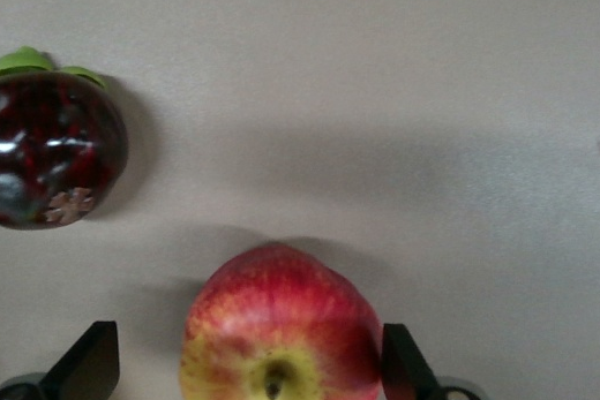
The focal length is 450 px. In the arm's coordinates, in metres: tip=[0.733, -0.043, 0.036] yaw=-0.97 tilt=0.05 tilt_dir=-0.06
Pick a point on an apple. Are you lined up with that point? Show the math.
Apple: at (279, 375)
Spot straight below the gripper: (249, 347)
Error right in the image ≈ 0.011 m
Error up in the image ≈ 0.001 m
Image right, in the arm's axes = (cos(yaw), sin(yaw)) = (cos(-0.97), sin(-0.97)) = (0.565, -0.825)
Image up, in the arm's axes = (-sin(yaw), cos(yaw)) = (0.825, 0.565)
Move = error right × image right + error up × image up = 0.011 × (0.565, -0.825) + 0.001 × (0.825, 0.565) = (0.007, -0.009) m
New position = tip + move = (0.733, -0.043) + (0.007, -0.009) = (0.740, -0.052) m
Distance to move = √(0.007² + (-0.009)²) = 0.011 m
Lined up (within 0.02 m)? 0.011 < 0.02, so yes
